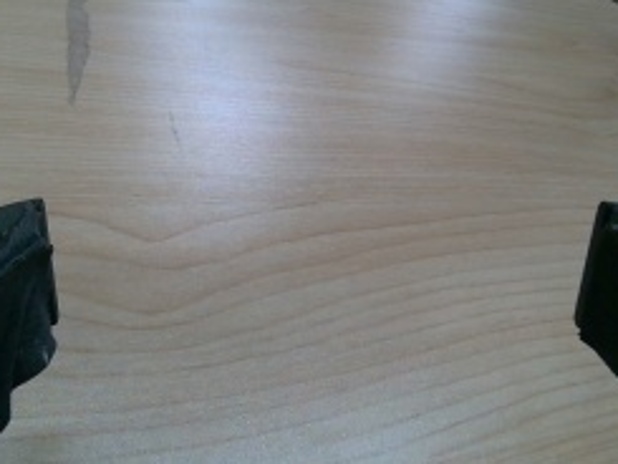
Q: From this vantage point, how far off is pixel (x=369, y=455)?
a: 58 millimeters
b: 128 millimeters
A: b
Q: Any idea how far pixel (x=263, y=18) is from pixel (x=611, y=170)?
a: 59 millimeters
b: 182 millimeters
c: 104 millimeters
A: b
Q: Estimate the camera's range to pixel (x=372, y=326).
a: 391 millimeters
b: 154 millimeters
c: 246 millimeters
A: b
